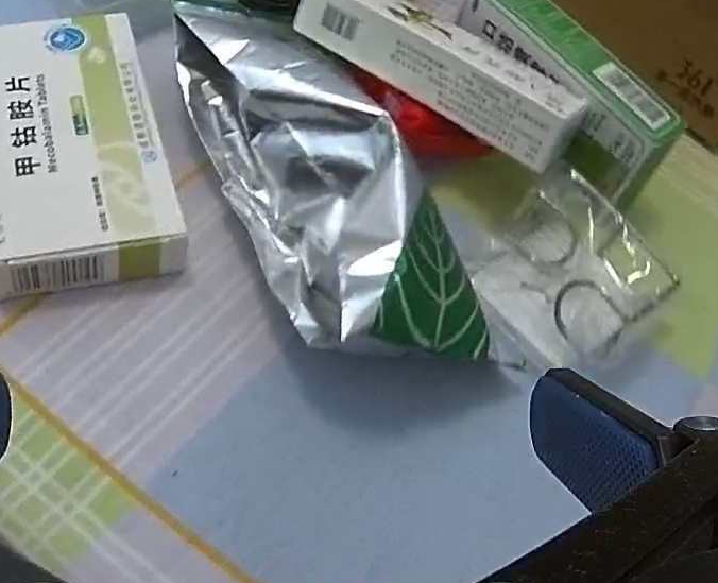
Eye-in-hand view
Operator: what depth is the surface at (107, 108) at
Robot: 28.7 cm
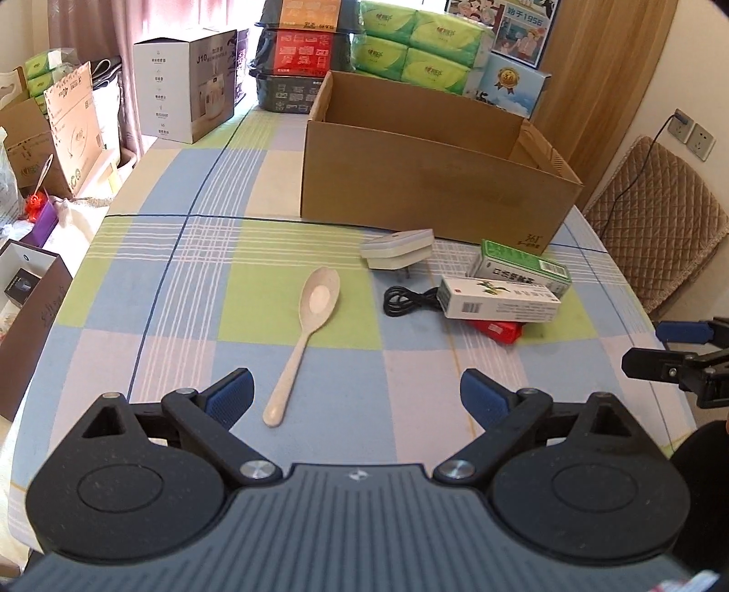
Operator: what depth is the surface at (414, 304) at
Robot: 33.2 cm
